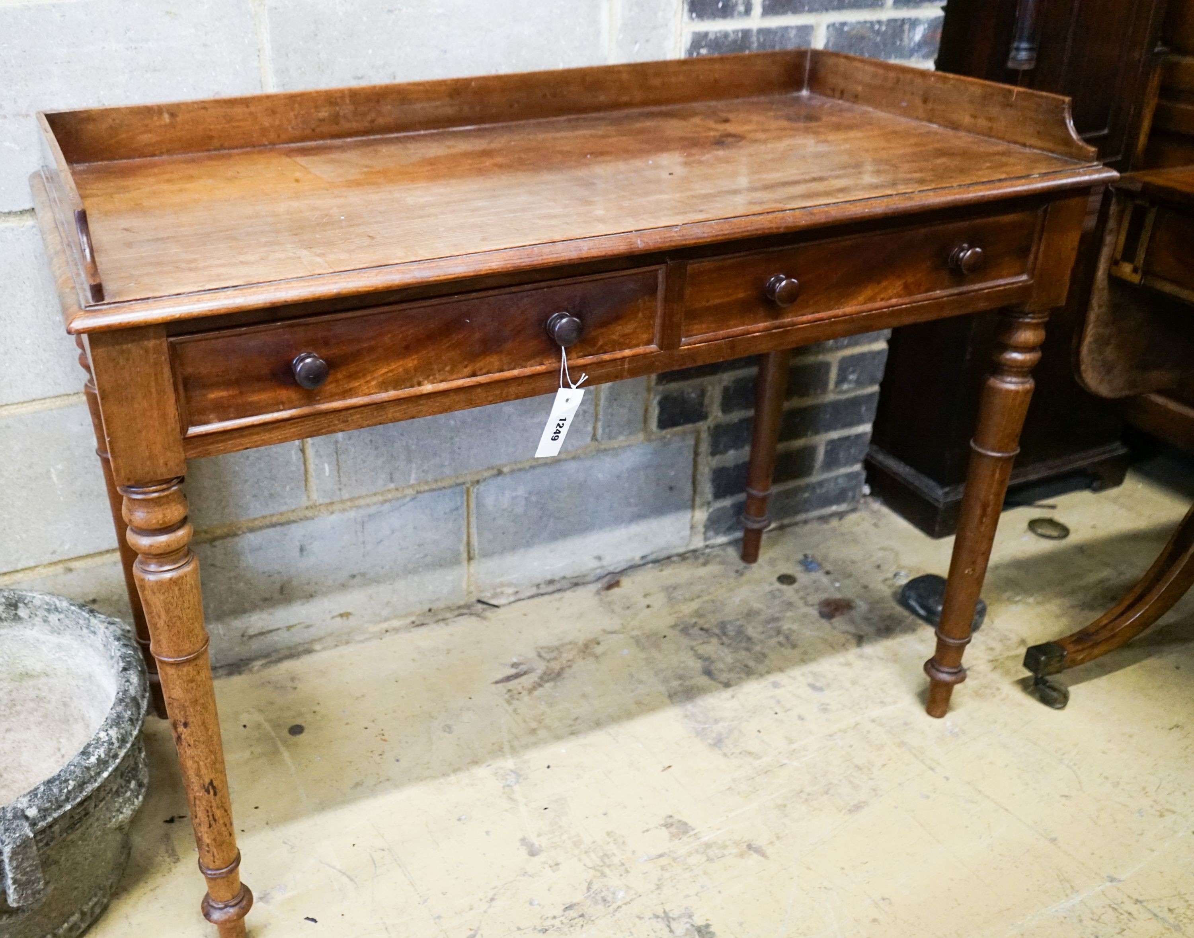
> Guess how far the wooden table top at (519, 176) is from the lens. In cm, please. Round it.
Its depth is about 185 cm.
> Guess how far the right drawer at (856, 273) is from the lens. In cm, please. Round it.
Its depth is about 182 cm.
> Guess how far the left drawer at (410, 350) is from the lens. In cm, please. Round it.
Its depth is about 163 cm.
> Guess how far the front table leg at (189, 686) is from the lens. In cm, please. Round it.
Its depth is about 167 cm.
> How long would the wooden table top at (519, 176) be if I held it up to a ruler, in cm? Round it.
109 cm or so.
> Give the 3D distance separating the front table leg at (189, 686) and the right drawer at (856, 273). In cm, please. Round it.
Estimated: 79 cm.
